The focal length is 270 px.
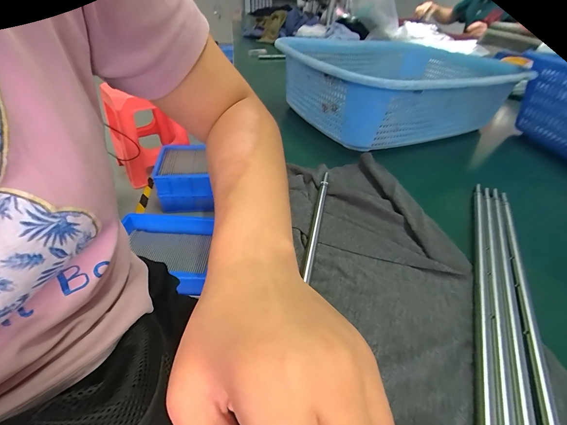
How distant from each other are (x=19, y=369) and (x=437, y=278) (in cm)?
29.4

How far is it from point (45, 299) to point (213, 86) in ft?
0.689

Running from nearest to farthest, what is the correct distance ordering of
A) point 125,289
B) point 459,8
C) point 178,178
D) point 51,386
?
point 51,386 < point 125,289 < point 459,8 < point 178,178

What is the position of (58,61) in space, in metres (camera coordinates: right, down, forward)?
(-0.130, -0.088, 0.158)

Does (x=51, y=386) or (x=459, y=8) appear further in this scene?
(x=459, y=8)

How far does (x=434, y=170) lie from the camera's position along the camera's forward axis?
1.483ft

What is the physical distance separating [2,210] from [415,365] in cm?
23.8

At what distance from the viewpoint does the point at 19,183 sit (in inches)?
6.06

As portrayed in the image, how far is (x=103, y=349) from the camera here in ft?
0.779

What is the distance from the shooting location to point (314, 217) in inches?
8.81

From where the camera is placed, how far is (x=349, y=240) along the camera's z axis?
0.698 ft

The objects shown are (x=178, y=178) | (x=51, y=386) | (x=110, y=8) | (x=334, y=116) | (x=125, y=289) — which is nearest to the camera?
(x=110, y=8)

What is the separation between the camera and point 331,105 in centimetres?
32.0

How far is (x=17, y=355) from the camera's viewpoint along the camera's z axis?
7.37 inches

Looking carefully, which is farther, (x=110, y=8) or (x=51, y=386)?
(x=51, y=386)

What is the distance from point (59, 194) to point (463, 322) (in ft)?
0.849

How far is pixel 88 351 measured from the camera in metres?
0.227

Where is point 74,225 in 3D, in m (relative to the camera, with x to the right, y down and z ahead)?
(-0.140, 0.009, 0.183)

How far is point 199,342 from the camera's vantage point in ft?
0.358

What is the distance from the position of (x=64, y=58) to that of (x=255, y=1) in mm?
2652

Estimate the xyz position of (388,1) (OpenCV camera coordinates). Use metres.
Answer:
(0.295, -0.594, 0.767)

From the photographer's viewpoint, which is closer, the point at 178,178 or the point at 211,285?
the point at 211,285

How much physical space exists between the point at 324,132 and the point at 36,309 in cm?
33.6
